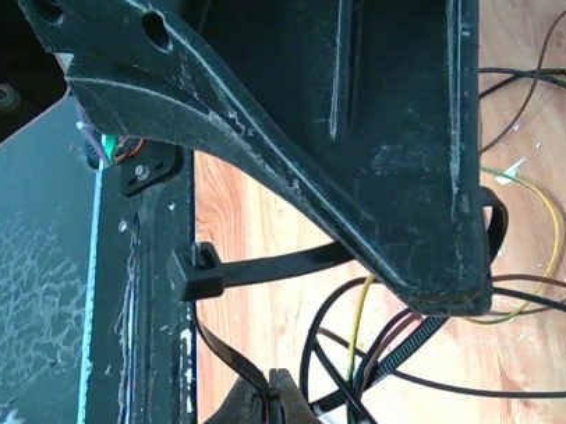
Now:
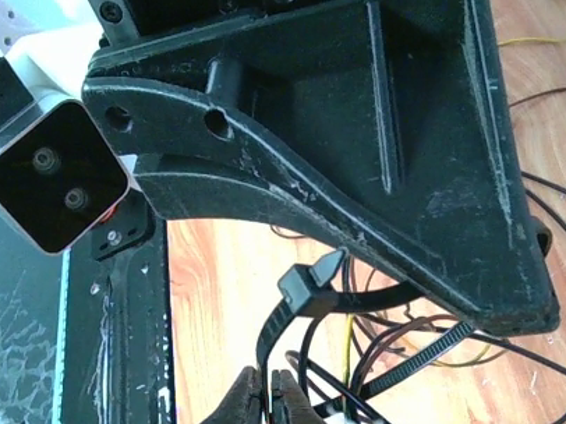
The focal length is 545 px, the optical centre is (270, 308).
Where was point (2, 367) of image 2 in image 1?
[38, 304]
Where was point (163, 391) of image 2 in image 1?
[185, 333]
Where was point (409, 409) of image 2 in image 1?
[435, 365]
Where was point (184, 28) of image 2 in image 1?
out of view
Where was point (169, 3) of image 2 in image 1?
out of view
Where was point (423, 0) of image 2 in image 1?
out of view
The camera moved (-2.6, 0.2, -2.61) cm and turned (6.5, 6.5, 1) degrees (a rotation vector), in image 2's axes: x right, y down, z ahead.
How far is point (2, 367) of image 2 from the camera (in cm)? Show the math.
Same point in image 1: (38, 304)
Lens distortion: small
Corrected for the turn = (38, 304) rotated by (-6.5, -6.5, -1) degrees = (-40, 373)
Shift in x = -40 − 2 = -42 px
Pixels from centre = -40 − 270 = -310 px
Depth = (focal length × move right − pixels from centre × move ahead) ÷ shift = (545 × (-2.6) − (-310) × (-2.61)) ÷ (-42) = (-1417 − 809.1) ÷ (-42) = -2226.1 ÷ (-42) = 53.0 cm
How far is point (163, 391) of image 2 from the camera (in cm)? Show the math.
Same point in image 1: (185, 333)
Lens distortion: small
Corrected for the turn = (185, 333) rotated by (-6.5, -6.5, -1) degrees = (120, 399)
Shift in x = 120 − 163 = -43 px
Pixels from centre = 120 − 270 = -150 px
Depth = (focal length × move right − pixels from centre × move ahead) ÷ shift = (545 × (-2.6) − (-150) × (-2.61)) ÷ (-43) = (-1417 − 391.5) ÷ (-43) = -1808.5 ÷ (-43) = 42.1 cm
